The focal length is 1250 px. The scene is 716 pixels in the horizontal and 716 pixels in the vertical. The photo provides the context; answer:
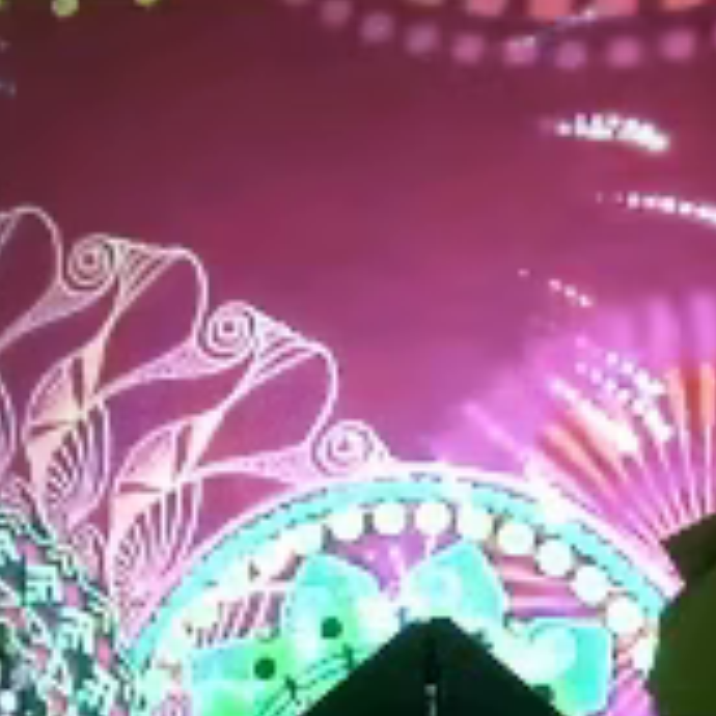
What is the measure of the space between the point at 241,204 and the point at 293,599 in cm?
20.5

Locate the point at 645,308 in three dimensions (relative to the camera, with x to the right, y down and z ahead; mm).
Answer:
(130, -22, 562)

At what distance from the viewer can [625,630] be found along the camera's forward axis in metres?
0.522

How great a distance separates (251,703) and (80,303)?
9.03 inches

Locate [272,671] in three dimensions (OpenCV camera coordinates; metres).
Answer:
(-0.039, 0.144, 0.566)

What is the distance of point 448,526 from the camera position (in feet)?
1.835

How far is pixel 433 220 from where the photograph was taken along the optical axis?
1.999 feet

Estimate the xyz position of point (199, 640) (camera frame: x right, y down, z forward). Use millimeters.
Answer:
(-74, 133, 580)

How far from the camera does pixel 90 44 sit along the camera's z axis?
0.704 metres

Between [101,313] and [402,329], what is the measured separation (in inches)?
6.44

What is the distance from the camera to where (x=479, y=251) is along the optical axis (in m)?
0.597

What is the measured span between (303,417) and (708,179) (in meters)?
0.218

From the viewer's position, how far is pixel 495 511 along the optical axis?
555 millimetres

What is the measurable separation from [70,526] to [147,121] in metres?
0.219

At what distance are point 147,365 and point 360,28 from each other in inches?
8.04

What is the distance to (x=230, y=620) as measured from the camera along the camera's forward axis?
0.579 m

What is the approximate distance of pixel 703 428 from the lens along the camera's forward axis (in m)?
0.538

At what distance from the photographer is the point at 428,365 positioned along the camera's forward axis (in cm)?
58.6
